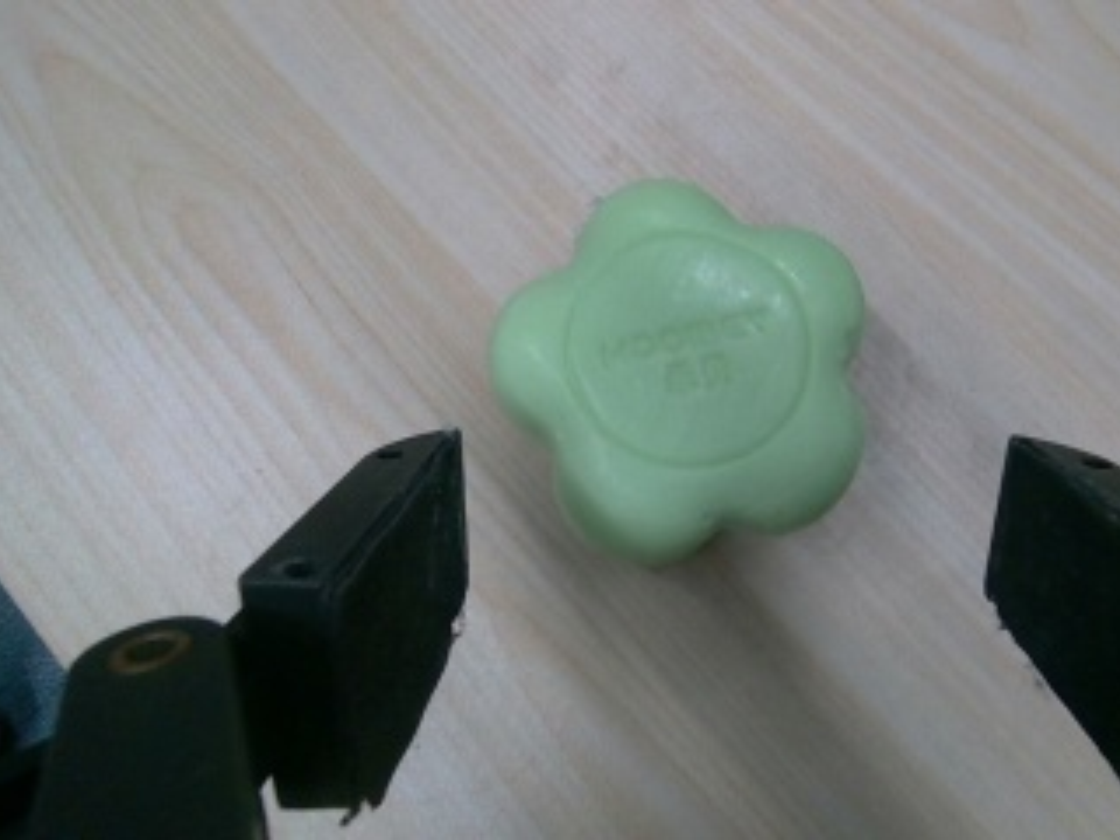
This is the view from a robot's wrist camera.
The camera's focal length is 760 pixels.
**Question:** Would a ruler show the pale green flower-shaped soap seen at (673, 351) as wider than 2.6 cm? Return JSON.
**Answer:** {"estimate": true}

